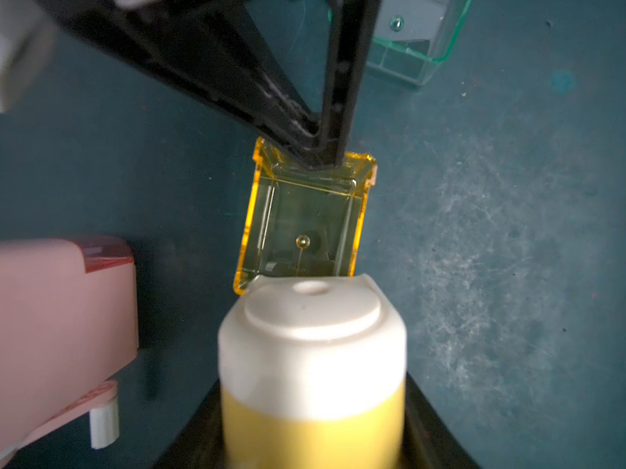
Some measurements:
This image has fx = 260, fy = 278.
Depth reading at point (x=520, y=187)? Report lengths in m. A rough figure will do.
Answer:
about 0.12 m
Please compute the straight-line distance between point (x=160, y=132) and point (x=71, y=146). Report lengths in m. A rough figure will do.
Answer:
about 0.05 m
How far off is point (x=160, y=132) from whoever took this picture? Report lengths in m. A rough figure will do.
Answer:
about 0.14 m
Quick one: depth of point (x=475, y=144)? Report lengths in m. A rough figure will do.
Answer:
about 0.12 m
